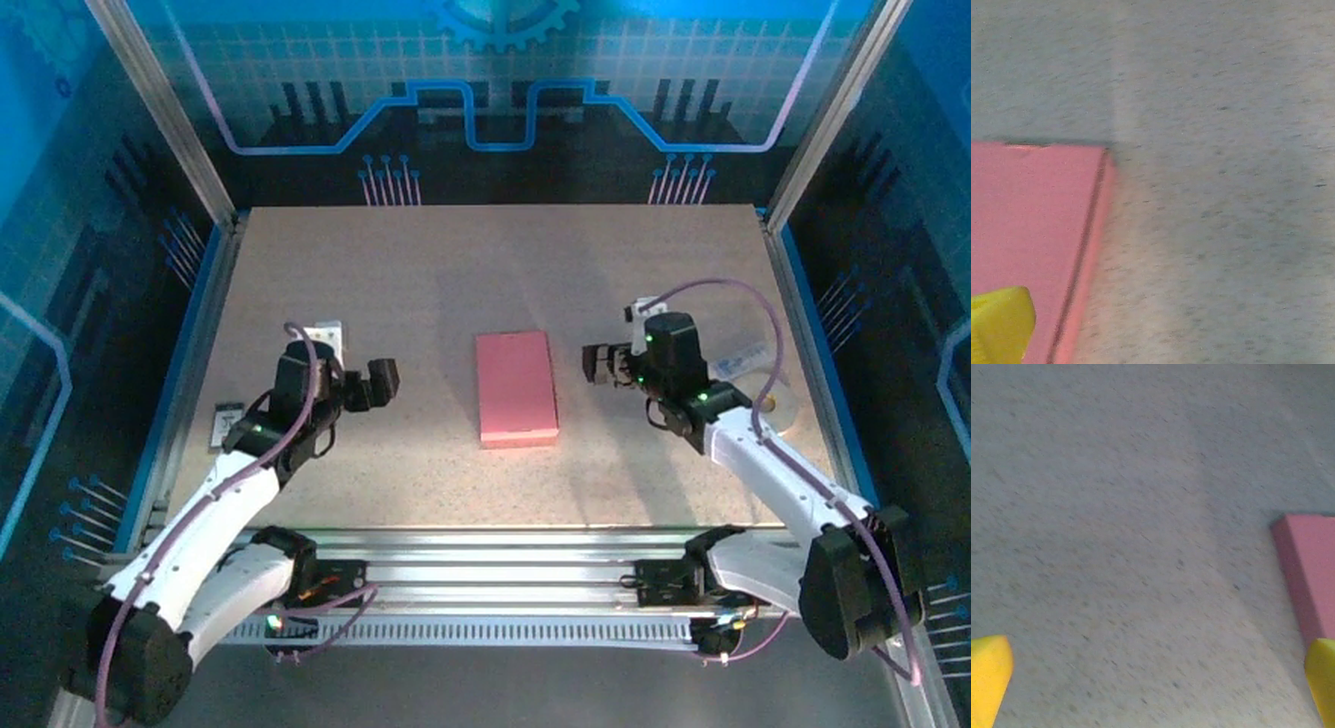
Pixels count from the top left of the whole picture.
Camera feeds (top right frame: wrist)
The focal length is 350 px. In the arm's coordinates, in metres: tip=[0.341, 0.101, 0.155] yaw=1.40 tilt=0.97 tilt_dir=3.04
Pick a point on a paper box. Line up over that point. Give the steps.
Paper box: at (1003, 216)
Going straight down, the gripper lands at: (1227, 339)
Offset right in the image ~ -0.154 m
Offset up in the image ~ 0.078 m
Image right, in the arm's axes = (cos(yaw), sin(yaw)) = (cos(1.40), sin(1.40)) = (0.170, 0.985)
Image up, in the arm's axes = (-sin(yaw), cos(yaw)) = (-0.985, 0.170)
Move = offset right * image right + offset up * image up = -0.154 * (0.170, 0.985) + 0.078 * (-0.985, 0.170) = (-0.103, -0.138) m
New position = tip + move = (0.341, 0.101) + (-0.103, -0.138) = (0.238, -0.037) m
Distance to move = sqrt((-0.103)**2 + (-0.138)**2) = 0.172 m
Lined up before the move (within 0.02 m)? 0.172 >= 0.02, so no
